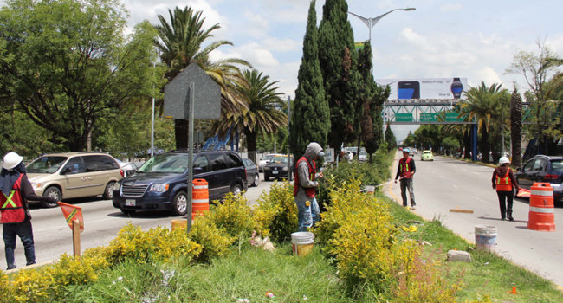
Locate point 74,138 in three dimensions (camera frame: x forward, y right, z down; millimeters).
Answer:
(18031, -8639, -523)

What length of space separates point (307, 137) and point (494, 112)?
123ft

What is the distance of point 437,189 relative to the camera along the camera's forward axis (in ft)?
65.5

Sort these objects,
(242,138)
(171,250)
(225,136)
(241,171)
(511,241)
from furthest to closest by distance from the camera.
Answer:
(242,138), (225,136), (241,171), (511,241), (171,250)

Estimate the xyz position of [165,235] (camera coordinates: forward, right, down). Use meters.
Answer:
(4.69, -1.26, 0.91)

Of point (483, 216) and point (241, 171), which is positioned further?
point (241, 171)

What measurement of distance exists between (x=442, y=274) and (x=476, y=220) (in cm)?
702

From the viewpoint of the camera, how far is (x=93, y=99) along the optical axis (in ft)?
58.2

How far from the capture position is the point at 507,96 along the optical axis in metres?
46.0

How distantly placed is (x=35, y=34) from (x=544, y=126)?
37160 millimetres

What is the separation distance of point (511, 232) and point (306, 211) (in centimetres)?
514

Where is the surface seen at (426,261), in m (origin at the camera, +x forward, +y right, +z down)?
(3.80, 1.27, 0.97)

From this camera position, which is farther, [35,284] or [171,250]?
[171,250]

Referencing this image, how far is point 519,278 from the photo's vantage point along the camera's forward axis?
5160 millimetres

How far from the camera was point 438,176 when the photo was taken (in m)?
28.7

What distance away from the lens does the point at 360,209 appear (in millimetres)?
6020

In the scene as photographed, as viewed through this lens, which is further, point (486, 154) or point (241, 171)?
point (486, 154)

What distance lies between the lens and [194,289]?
397 centimetres

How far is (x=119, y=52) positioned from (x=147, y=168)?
7004 millimetres

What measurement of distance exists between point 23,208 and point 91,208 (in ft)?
26.4

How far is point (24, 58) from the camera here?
15.0 m

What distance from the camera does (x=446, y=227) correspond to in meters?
9.01

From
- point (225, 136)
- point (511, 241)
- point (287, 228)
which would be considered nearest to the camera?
point (287, 228)
